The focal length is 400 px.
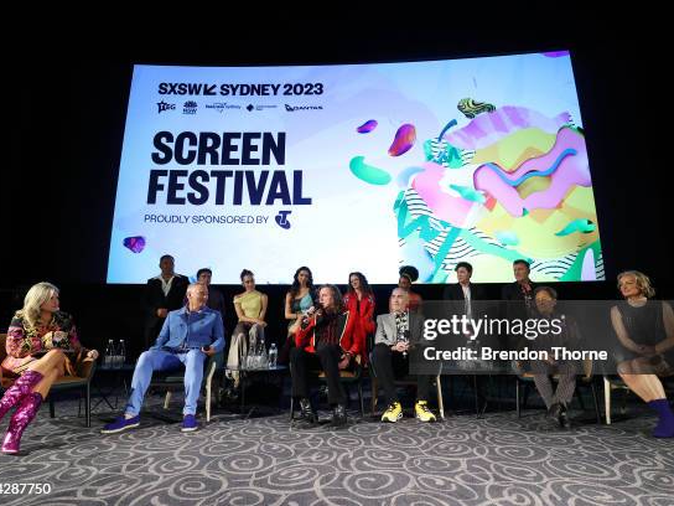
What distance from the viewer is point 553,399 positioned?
10.3 ft

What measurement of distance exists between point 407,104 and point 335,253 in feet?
7.11

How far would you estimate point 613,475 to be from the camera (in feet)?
6.72

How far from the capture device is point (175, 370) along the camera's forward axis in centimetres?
334

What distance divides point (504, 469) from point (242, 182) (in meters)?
4.17

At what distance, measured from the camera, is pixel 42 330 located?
2.83 m

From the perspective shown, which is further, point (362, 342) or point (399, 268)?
point (399, 268)

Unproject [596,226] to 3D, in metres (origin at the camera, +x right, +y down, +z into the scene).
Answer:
(3.04, -0.31, 4.63)

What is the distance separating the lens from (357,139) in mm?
5154

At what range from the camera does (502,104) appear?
16.5ft

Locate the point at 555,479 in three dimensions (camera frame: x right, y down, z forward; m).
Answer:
(1.11, 1.14, 2.01)

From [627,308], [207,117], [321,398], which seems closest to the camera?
[627,308]

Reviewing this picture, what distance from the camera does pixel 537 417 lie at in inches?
132

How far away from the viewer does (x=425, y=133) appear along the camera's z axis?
508 centimetres

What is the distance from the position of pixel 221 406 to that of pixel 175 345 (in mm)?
908

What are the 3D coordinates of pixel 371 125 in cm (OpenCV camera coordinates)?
(44, -165, 517)

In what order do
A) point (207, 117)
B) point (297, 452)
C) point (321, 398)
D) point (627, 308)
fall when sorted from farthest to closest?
point (207, 117)
point (321, 398)
point (627, 308)
point (297, 452)

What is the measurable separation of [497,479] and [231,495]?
1.31 metres

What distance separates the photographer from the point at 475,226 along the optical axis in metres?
4.75

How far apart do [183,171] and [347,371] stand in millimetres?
3344

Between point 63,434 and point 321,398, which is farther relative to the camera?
point 321,398

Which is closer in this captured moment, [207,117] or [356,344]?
[356,344]

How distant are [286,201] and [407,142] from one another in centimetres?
171
